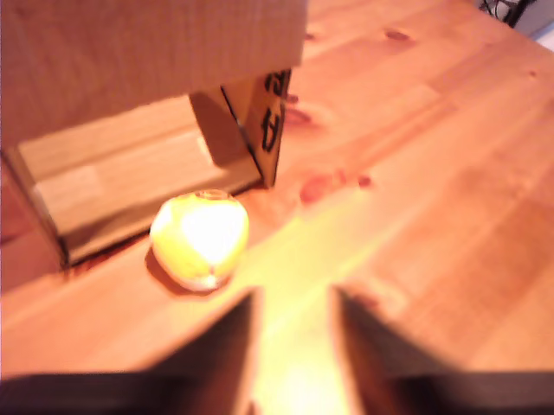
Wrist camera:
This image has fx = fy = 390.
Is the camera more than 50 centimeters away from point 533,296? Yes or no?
No.
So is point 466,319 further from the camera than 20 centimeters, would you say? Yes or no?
Yes.
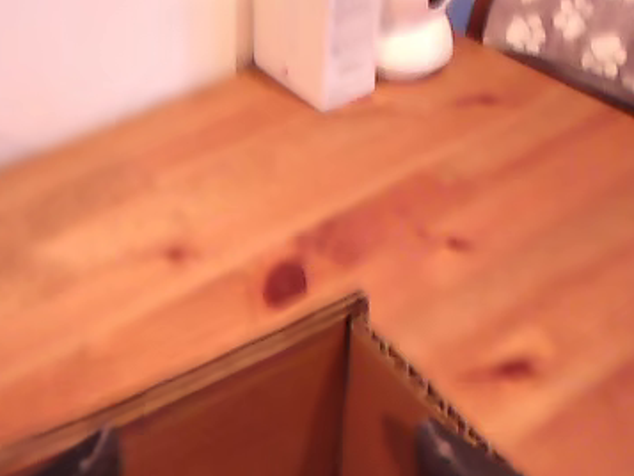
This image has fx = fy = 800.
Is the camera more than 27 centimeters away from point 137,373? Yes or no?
Yes.
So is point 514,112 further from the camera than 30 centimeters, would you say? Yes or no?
Yes.
